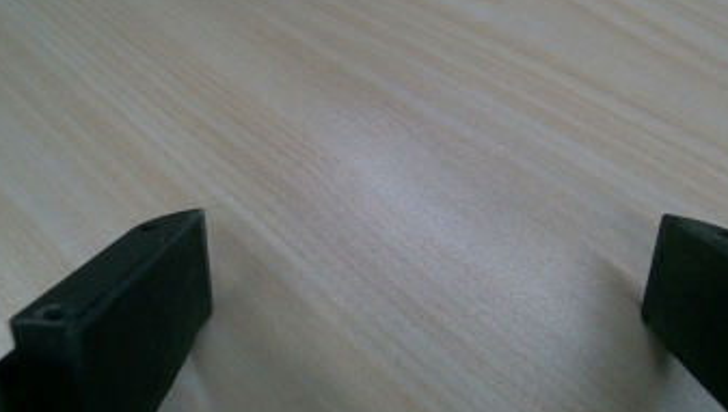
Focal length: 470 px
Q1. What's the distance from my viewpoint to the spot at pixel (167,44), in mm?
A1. 136 millimetres

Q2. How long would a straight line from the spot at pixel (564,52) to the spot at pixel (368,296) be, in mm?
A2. 88 millimetres

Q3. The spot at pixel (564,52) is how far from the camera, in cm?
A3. 12.9 centimetres

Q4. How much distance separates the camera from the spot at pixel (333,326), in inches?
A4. 3.9 inches

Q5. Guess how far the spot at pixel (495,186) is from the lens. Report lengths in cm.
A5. 11.1 centimetres

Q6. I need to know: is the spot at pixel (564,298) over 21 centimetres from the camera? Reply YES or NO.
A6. NO

